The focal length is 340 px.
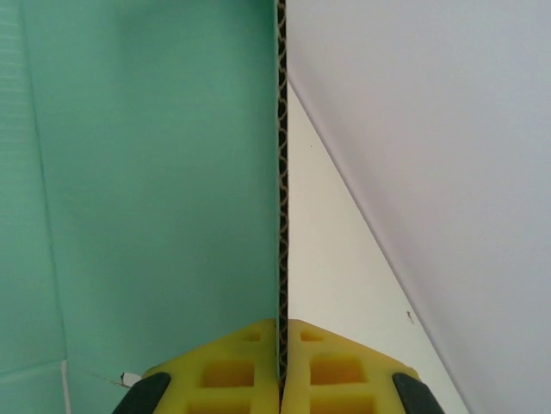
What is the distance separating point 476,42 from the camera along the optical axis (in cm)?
39.7

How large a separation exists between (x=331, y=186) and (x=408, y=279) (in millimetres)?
196

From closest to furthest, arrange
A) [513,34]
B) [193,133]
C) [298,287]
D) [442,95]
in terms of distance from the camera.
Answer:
[193,133] < [298,287] < [513,34] < [442,95]

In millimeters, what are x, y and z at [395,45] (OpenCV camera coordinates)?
(161, -218, 452)

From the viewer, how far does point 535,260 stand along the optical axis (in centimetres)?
41.5

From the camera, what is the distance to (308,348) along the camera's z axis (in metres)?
0.074

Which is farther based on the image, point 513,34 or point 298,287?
point 513,34

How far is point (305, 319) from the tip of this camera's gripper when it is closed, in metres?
0.233

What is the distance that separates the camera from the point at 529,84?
0.377 metres

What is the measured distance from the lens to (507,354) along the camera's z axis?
46.3 cm

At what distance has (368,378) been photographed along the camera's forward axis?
0.063 meters

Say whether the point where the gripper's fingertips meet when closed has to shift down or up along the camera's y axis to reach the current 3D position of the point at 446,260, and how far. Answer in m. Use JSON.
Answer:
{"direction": "down", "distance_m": 0.043}

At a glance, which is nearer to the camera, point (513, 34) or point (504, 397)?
point (513, 34)

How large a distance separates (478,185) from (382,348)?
0.796 feet

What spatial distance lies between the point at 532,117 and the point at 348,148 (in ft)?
0.748

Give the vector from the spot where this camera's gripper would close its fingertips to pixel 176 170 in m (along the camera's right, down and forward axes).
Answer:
(-0.032, -0.047, 0.010)

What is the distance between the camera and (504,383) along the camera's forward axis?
476mm

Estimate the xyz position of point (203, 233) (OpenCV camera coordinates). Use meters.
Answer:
(-0.023, 0.008, 0.104)

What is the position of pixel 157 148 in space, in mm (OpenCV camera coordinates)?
(-37, -18, 105)

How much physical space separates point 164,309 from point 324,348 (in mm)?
64

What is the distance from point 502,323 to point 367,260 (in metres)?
0.214

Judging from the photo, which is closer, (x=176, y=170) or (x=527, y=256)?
(x=176, y=170)

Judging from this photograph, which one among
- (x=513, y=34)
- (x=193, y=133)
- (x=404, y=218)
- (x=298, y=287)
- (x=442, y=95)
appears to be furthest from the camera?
(x=404, y=218)

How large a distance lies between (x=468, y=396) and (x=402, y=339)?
0.597ft

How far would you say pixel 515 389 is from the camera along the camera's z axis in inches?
18.45

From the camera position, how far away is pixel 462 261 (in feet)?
1.537

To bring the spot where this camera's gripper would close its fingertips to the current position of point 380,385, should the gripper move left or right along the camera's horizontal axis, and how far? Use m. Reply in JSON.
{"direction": "right", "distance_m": 0.018}
